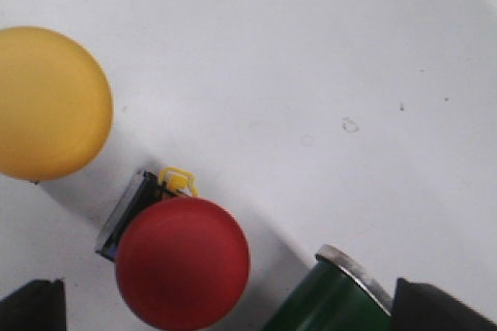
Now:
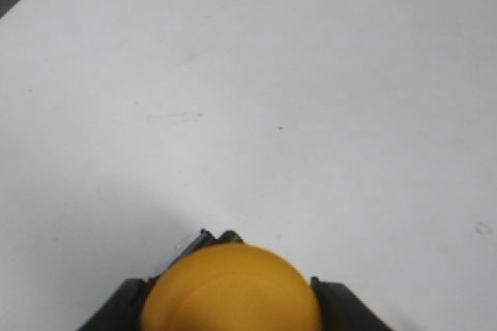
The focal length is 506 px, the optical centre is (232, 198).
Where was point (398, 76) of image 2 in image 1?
out of view
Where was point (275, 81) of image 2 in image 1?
out of view
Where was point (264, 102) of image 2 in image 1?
out of view
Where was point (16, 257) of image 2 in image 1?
out of view
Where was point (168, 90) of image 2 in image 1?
out of view
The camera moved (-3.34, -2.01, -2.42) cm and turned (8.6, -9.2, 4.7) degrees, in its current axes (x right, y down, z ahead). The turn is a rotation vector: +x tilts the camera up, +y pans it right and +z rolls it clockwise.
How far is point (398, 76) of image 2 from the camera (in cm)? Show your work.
Same point in image 1: out of view, so can't triangulate
Depth by eye ≈ 25.8 cm
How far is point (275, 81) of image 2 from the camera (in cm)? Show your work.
Same point in image 1: out of view, so can't triangulate
Depth by eye ≈ 24.5 cm
